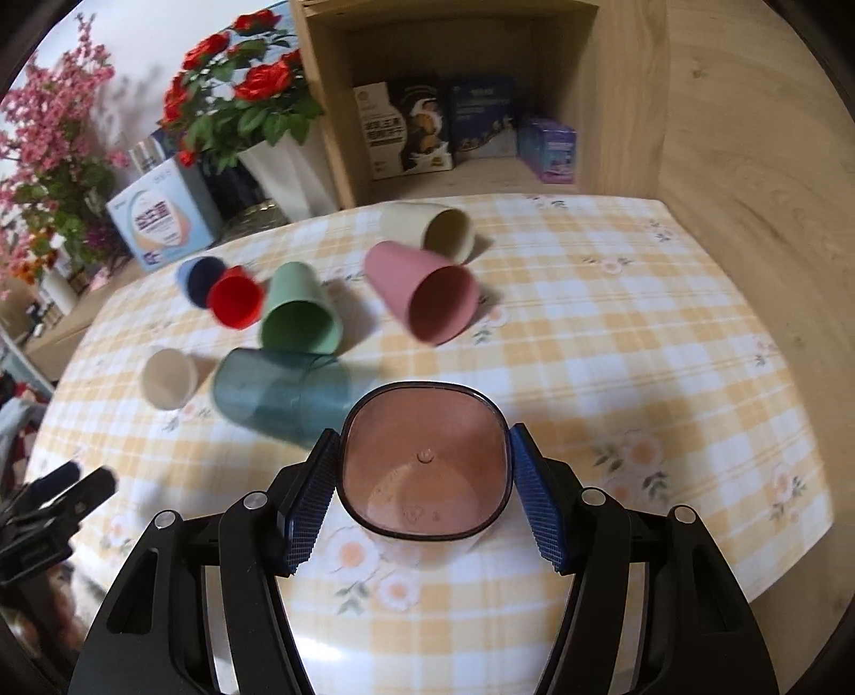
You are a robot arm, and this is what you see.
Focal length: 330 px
Check whether the width of the red cup seen at 428,293 is under 9 cm.
yes

Find the distance between the beige cup seen at 449,240 and the red cup seen at 428,293. Round it.
~9 cm

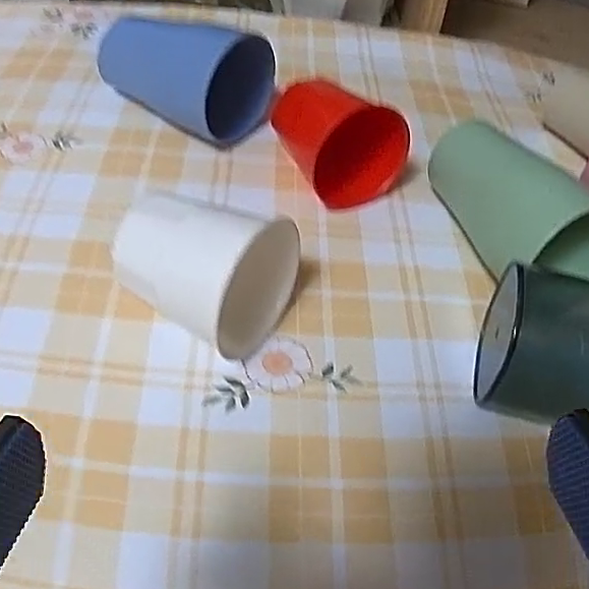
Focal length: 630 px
Check whether the width of the white cup seen at 220,271 is under 11 cm.
yes

Find the distance between the white cup seen at 220,271 and the red cup seen at 349,146. Round it.
~16 cm

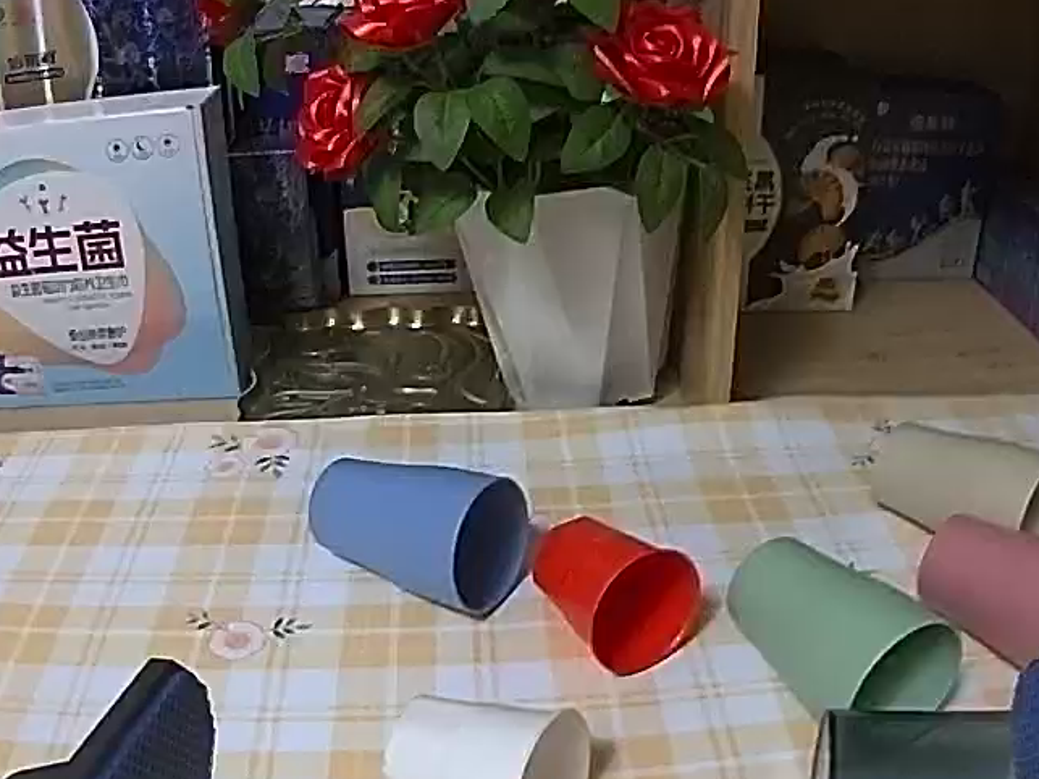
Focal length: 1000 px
Find the distance between the pink cup seen at 1030,597 and the green cup seen at 850,640. Round it.
~11 cm

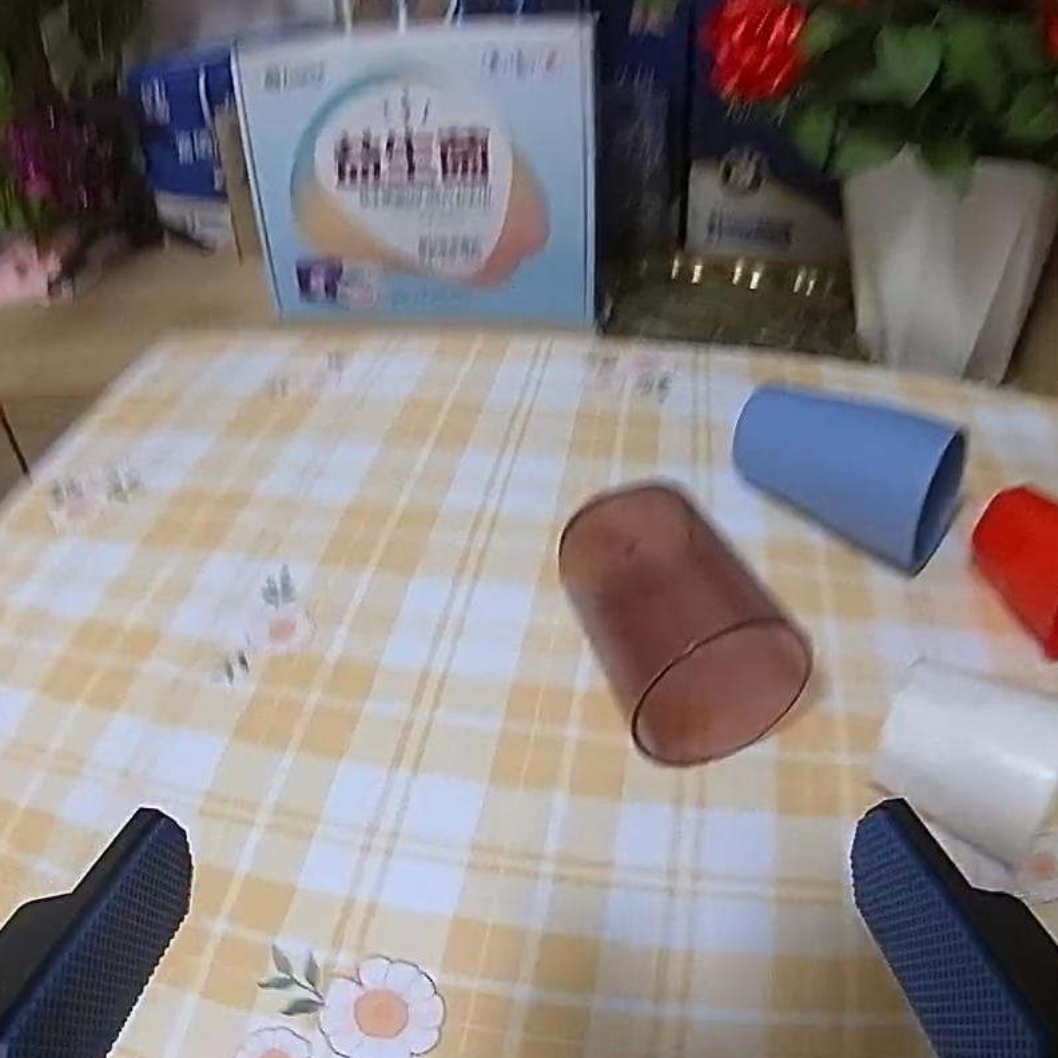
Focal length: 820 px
Find the distance between the translucent brown cup seen at 704,659 and the white cup seen at 978,756. Round it.
~10 cm

